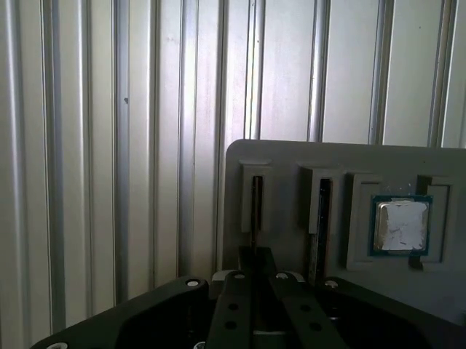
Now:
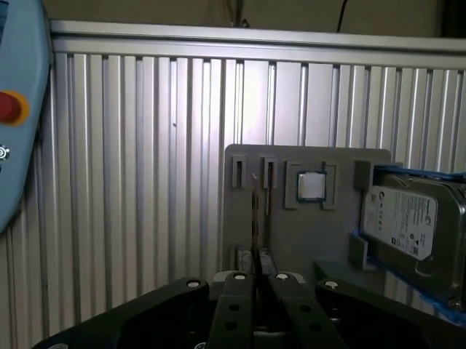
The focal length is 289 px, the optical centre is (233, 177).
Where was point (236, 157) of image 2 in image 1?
[250, 167]
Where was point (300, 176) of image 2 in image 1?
[380, 206]
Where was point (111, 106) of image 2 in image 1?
out of view
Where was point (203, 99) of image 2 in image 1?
[183, 46]
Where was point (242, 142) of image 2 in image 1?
[260, 134]
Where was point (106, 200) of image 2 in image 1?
out of view
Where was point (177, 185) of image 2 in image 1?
[130, 219]
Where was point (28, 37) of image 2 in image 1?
out of view
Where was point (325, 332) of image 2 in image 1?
on the gripper
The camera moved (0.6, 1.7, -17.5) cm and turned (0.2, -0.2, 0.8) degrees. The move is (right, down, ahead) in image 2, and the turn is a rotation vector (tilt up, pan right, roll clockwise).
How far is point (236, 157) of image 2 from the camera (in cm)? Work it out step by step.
Match in image 1: (250, 167)
Lens distortion: small
With the camera's turn undone = (250, 167) rotated by (-0.2, 0.2, -0.8) degrees = (251, 168)
Disparity in x = 251 - 236 = 15 px
Pixels from centre = 251 - 233 = 18 px
Depth = (focal length · move right - pixels from centre · move ahead) / disparity = (289 · 0.6 - 18 · (-17.5)) / 15 = (173.4 - (-315)) / 15 = 488.4 / 15 = 32.6 cm
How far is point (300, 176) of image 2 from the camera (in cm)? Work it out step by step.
Match in image 1: (380, 206)
Lens distortion: small
With the camera's turn undone = (380, 206) rotated by (-0.2, 0.2, -0.8) degrees = (382, 205)
Disparity in x = 382 - 300 = 82 px
Pixels from centre = 382 - 233 = 149 px
Depth = (focal length · move right - pixels from centre · move ahead) / disparity = (289 · 0.6 - 149 · (-17.5)) / 82 = (173.4 - (-2607.5)) / 82 = 2780.9 / 82 = 33.9 cm
